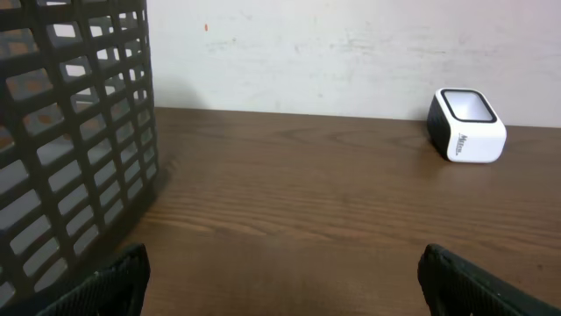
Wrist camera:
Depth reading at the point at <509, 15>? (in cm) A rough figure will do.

49 centimetres

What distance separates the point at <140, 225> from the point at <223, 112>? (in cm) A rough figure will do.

34 centimetres

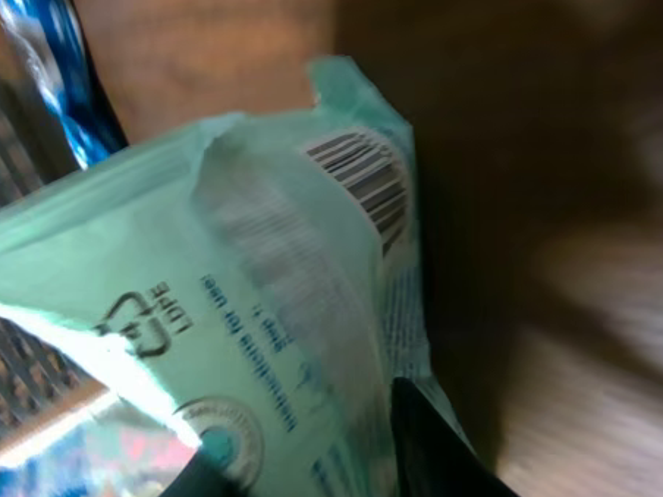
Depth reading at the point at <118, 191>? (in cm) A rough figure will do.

8 centimetres

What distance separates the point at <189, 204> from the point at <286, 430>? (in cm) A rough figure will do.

4 centimetres

